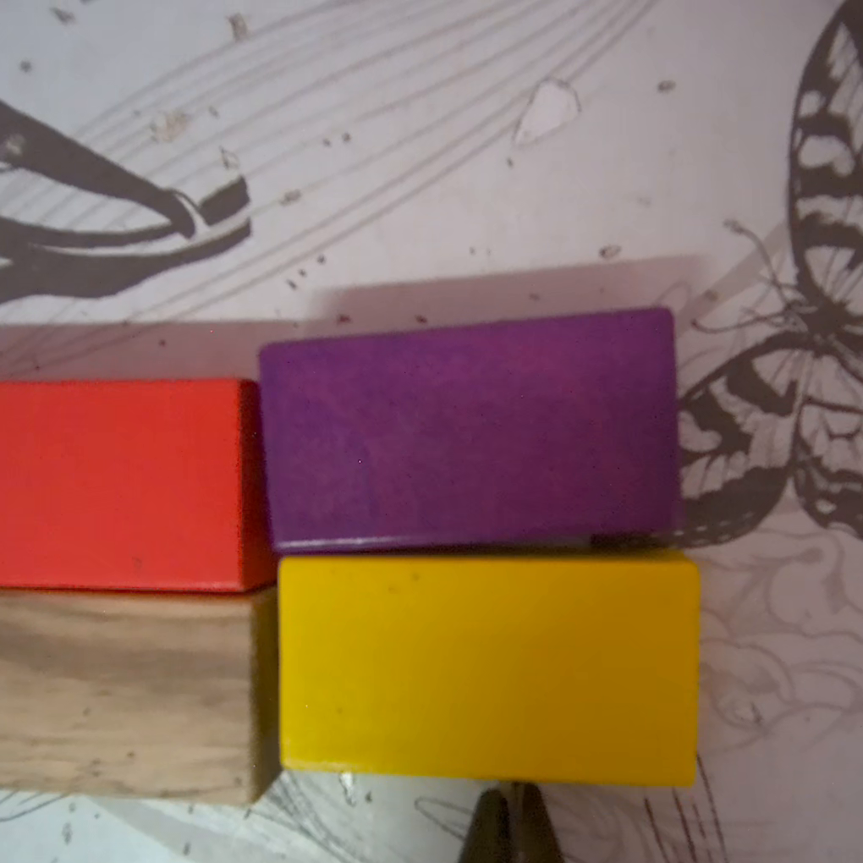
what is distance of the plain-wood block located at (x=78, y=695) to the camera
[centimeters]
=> About 8.8 centimeters.
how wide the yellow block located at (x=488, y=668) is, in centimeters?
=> About 3.0 centimeters.
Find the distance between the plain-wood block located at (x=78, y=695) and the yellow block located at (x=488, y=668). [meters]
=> About 0.064 meters.
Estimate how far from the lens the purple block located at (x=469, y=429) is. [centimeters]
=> About 8.1 centimeters.
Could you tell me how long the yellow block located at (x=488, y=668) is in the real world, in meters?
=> About 0.060 meters.
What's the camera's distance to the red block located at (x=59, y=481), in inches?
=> About 3.4 inches.
